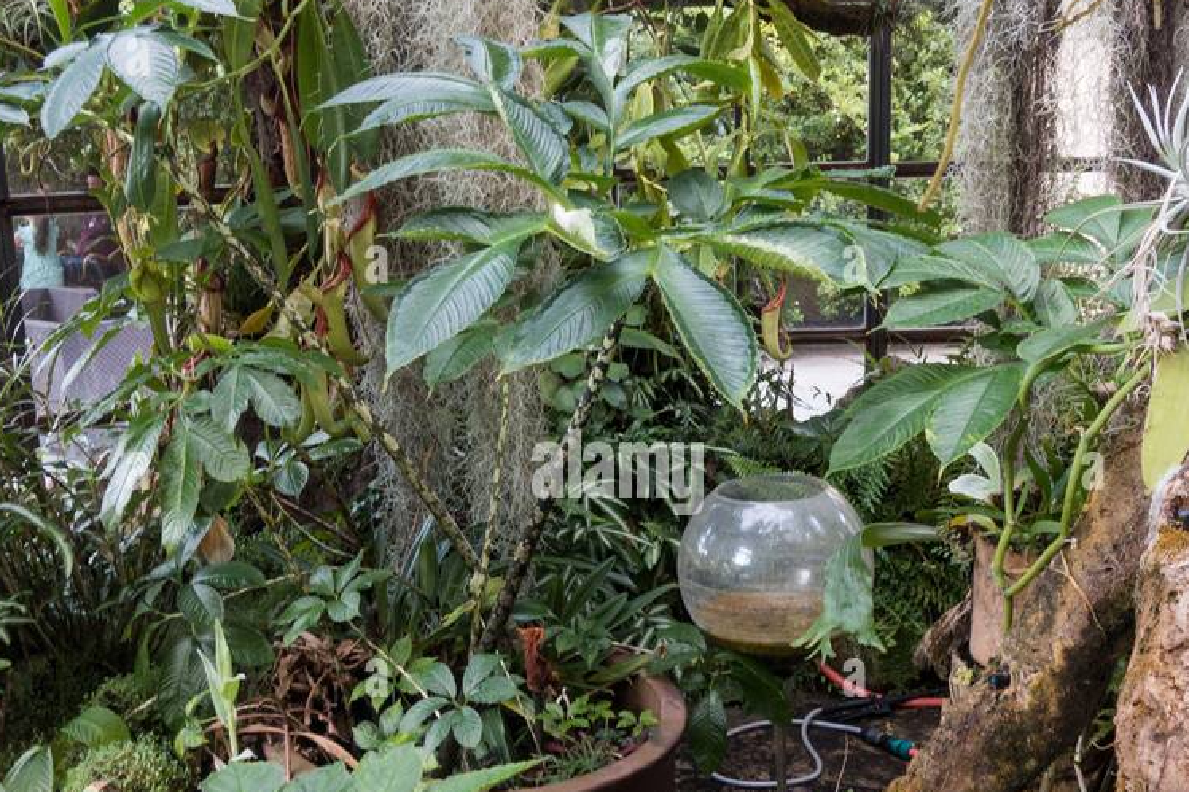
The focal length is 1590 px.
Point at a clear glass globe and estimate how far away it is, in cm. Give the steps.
Pixel: (763, 559)
Edges: (715, 638), (809, 479)
Size in pixels = sqrt((809 - 715)^2 + (638 - 479)^2) = 185 px
True size ≈ 20.5 cm
Distance from the camera = focal length * true size / size in pixels = 1590 * 20.5 / 185 = 176.2 cm
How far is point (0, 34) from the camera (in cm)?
246.6
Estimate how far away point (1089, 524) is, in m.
1.463
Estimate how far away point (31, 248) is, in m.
3.181
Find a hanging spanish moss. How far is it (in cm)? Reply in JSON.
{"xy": [421, 21], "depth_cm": 231.6}
